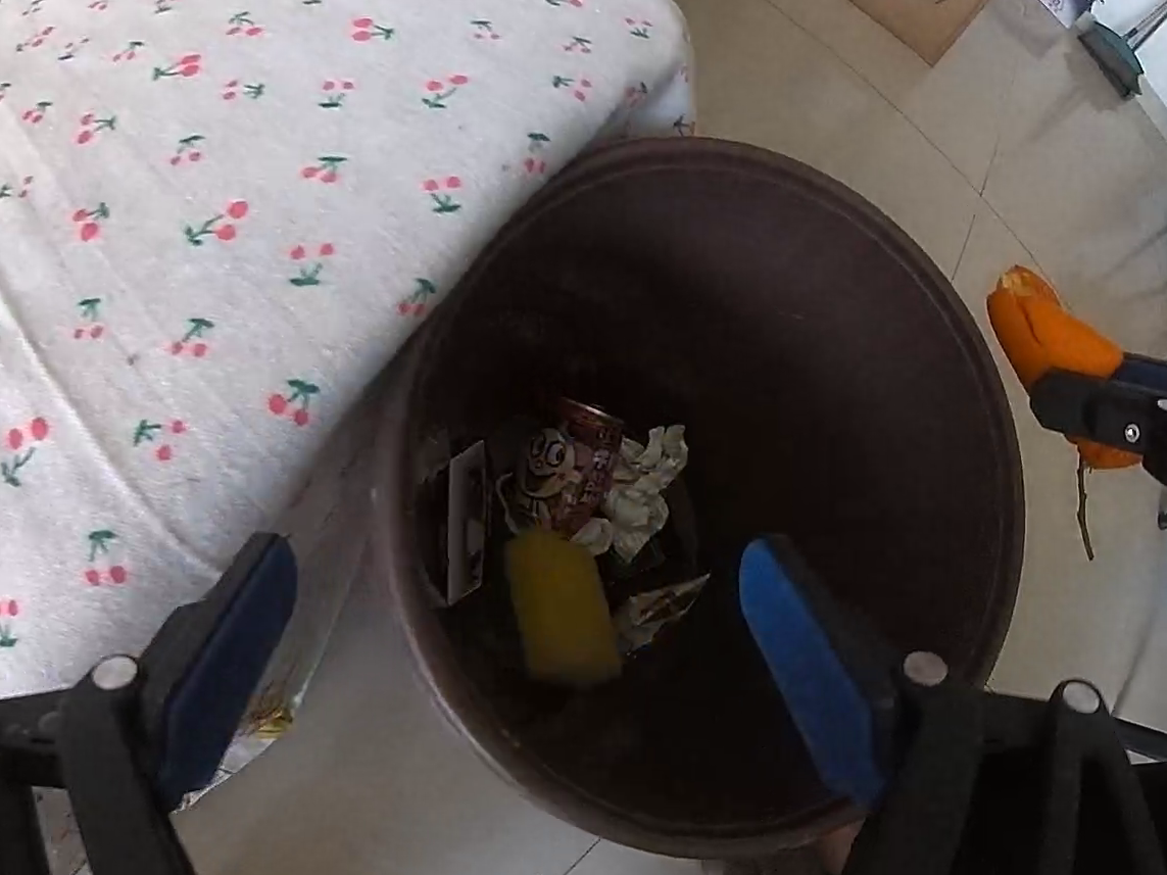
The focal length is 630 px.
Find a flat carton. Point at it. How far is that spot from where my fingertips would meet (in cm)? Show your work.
Where the fingertips would meet: at (516, 539), depth ≈ 13.1 cm
Flat carton: at (463, 535), depth ≈ 37.2 cm
Forward = object depth - fingertip depth = 37.2 - 13.1 = 24.1 cm
Right of the fingertips ≈ -3.3 cm
Down from the fingertips ≈ 6.2 cm
Total distance = √(forward² + right² + down²) = √(24.1² + (-3.3)² + 6.2²) = 25.1 cm
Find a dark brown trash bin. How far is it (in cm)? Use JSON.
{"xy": [900, 303], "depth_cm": 24.3}
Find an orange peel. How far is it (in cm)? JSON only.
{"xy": [1037, 336], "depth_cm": 14.4}
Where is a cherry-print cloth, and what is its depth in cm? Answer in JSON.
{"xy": [134, 192], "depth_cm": 14.7}
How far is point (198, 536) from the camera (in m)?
0.122
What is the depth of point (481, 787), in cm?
38.3
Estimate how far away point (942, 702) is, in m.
0.059
